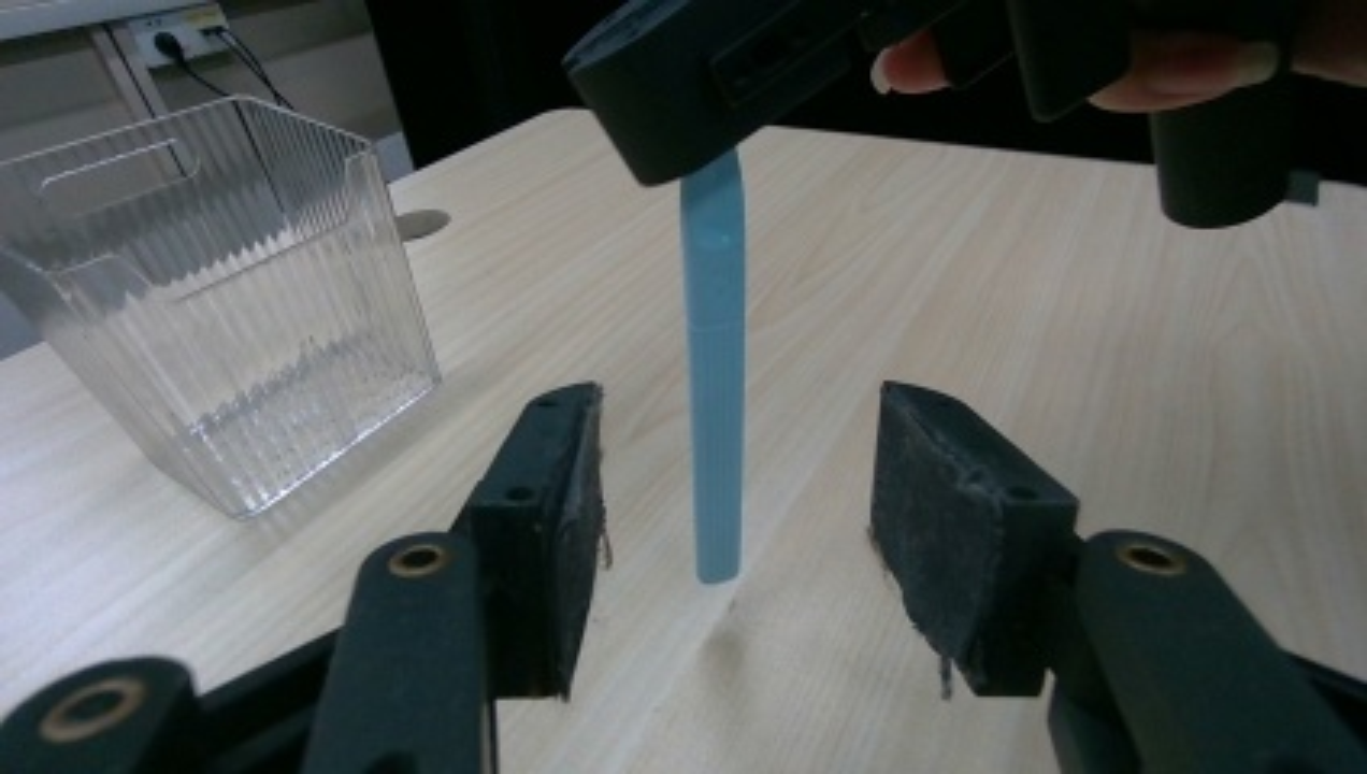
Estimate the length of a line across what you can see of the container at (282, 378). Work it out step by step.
Physical size: about 15.1 cm
Opposite edges: (160, 121), (270, 502)
Size in the image = sqrt((270 - 160)^2 + (502 - 121)^2) = 397 px
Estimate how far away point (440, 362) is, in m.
0.32
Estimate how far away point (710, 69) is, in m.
0.10
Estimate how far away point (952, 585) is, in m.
0.08
